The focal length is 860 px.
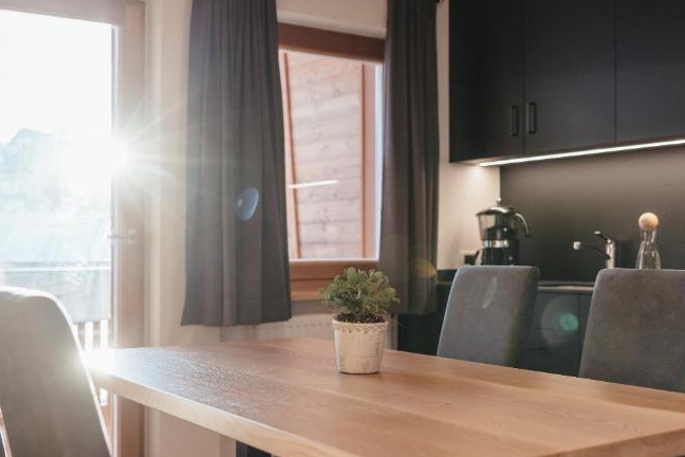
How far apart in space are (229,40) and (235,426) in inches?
102

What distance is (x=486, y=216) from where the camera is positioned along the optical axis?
4.39m

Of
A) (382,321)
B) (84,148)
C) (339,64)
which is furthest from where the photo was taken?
(339,64)

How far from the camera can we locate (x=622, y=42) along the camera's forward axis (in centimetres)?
362

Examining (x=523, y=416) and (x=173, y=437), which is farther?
(x=173, y=437)

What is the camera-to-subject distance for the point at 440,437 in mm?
1238

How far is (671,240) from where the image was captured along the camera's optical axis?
3.74 metres

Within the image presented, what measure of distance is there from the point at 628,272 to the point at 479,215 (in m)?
2.03

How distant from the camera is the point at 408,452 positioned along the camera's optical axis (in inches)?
45.0

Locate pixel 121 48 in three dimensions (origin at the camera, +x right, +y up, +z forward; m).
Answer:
(-0.93, 0.76, 3.62)

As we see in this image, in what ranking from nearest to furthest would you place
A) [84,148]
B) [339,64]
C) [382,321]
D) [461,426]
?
[461,426] → [382,321] → [84,148] → [339,64]

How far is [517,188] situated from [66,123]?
7.57 ft

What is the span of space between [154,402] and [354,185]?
2818 mm

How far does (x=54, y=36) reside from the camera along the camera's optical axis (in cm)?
347

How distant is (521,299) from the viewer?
2.38m

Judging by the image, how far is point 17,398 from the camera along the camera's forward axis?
3.49 feet

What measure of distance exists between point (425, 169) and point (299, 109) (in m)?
0.69

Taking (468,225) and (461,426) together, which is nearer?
(461,426)

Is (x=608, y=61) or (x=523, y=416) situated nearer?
(x=523, y=416)

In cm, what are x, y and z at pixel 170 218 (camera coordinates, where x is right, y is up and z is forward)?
(-72, 4, 360)

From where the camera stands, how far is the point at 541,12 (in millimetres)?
4004

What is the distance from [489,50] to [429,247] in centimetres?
102

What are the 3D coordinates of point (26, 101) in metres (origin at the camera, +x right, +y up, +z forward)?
(-1.25, 0.50, 3.41)
